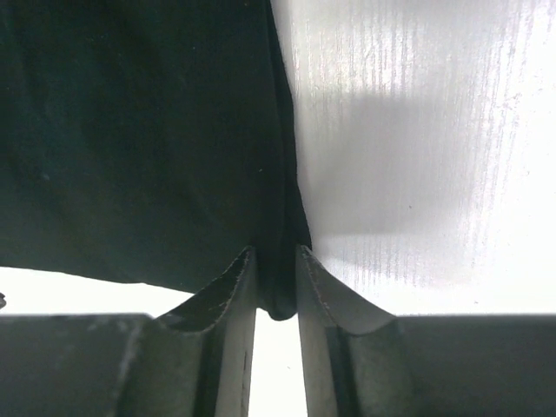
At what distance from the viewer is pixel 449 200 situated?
12.2 cm

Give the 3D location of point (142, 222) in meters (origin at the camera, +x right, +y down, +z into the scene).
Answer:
(-0.069, 0.005, 0.171)

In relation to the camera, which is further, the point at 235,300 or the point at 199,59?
the point at 199,59

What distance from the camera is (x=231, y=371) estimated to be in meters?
0.069

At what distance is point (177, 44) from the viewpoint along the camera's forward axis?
12.3cm

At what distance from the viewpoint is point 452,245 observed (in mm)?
128

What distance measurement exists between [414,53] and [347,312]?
85 millimetres

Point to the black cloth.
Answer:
(278, 287)

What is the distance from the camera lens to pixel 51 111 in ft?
0.506

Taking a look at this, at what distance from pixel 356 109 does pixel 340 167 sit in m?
0.023

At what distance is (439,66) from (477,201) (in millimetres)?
48

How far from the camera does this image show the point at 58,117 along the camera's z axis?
155 millimetres

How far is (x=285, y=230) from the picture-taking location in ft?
0.489

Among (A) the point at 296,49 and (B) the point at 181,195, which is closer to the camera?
(A) the point at 296,49

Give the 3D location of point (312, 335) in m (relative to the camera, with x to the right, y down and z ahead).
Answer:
(0.008, 0.028, 0.078)

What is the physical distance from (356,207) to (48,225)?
0.171m

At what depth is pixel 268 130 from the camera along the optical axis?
132 mm

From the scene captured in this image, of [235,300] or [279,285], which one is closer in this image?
[235,300]
